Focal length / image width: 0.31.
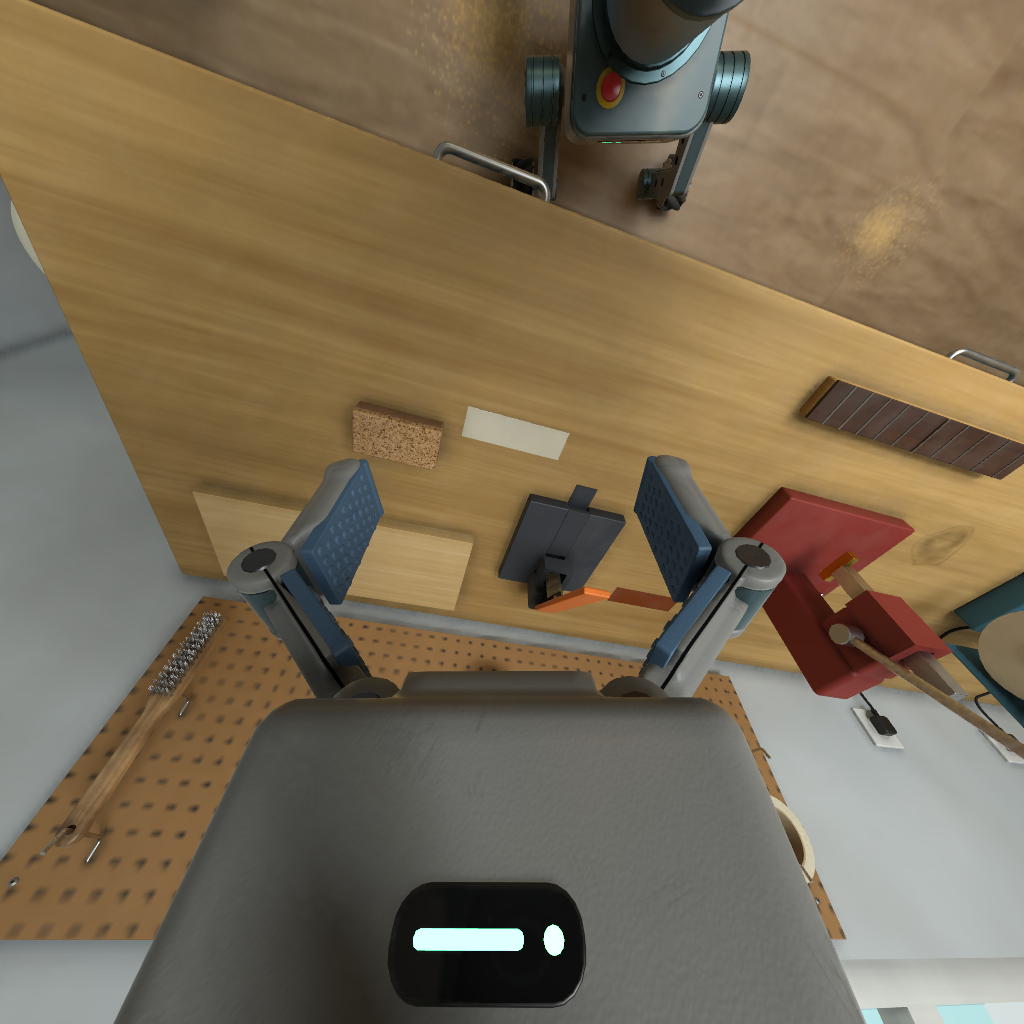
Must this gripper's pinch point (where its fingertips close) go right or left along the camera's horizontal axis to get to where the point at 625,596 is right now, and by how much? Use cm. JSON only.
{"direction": "right", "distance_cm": 22.9}

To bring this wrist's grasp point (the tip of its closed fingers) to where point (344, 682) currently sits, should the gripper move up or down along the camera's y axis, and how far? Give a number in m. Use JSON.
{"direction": "down", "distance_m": 0.046}

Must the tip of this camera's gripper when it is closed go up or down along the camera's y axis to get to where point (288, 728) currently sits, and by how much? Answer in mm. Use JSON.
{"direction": "down", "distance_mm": 40}

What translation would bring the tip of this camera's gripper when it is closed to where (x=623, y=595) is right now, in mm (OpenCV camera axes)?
(224, 177, 600)

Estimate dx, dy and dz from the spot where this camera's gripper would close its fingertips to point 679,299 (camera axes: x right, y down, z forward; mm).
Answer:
(181, -217, 259)

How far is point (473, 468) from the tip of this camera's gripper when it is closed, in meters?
0.409

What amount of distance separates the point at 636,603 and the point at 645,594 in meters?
0.032

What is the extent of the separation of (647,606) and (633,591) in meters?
0.064

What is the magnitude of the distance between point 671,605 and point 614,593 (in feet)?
0.429

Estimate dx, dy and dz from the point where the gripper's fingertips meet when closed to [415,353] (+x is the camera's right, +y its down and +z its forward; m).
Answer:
(-0.111, -0.175, 0.296)

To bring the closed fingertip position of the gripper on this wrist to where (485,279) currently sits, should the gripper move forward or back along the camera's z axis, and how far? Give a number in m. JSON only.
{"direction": "forward", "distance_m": 0.247}

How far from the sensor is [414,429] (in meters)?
0.464

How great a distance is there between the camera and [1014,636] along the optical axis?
61.5cm

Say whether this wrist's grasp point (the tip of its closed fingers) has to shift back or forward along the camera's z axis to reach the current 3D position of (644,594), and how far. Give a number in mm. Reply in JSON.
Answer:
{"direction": "forward", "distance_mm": 597}

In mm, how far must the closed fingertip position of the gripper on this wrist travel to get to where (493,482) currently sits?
421

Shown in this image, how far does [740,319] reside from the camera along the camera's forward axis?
1.338 feet

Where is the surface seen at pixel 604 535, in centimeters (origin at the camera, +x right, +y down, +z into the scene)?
(15.0, 3.8, 59.9)

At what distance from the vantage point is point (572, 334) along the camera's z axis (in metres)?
0.418

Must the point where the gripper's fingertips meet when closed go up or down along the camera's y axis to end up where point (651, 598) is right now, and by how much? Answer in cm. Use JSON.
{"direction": "down", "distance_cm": 18.4}

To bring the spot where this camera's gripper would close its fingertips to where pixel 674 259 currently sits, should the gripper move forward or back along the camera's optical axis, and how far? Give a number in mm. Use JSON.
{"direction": "forward", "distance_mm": 236}
